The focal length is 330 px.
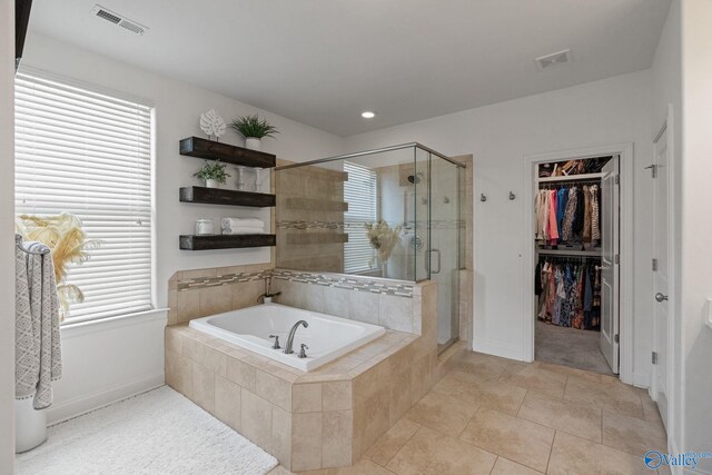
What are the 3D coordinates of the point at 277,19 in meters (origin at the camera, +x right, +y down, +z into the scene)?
(-0.49, -1.35, 2.06)

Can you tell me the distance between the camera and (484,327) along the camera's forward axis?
11.6 feet

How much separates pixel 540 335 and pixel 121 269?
15.3ft

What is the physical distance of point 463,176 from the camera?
11.9 feet

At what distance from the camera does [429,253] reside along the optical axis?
9.91ft

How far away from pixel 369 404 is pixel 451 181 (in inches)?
91.7

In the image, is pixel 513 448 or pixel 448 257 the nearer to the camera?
pixel 513 448

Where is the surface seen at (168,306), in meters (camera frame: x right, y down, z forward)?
(-1.62, 0.60, 2.87)

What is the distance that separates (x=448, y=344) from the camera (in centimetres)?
335

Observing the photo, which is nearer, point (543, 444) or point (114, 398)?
point (543, 444)

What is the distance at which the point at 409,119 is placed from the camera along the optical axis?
390 centimetres

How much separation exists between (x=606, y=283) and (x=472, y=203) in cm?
151

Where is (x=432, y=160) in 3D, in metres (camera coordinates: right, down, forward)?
(0.71, -0.72, 3.09)

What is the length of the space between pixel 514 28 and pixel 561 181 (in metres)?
3.28

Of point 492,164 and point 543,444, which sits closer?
point 543,444

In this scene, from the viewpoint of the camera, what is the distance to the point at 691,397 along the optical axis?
1651 millimetres

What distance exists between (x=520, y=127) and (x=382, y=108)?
4.59 ft

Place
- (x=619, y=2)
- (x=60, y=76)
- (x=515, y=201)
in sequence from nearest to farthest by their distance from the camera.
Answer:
(x=619, y=2)
(x=60, y=76)
(x=515, y=201)

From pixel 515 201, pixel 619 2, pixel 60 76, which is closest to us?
pixel 619 2

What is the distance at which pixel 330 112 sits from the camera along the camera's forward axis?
3.68 meters

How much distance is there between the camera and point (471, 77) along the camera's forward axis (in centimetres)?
282

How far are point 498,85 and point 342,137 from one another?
7.37 feet

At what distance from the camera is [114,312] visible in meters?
2.59
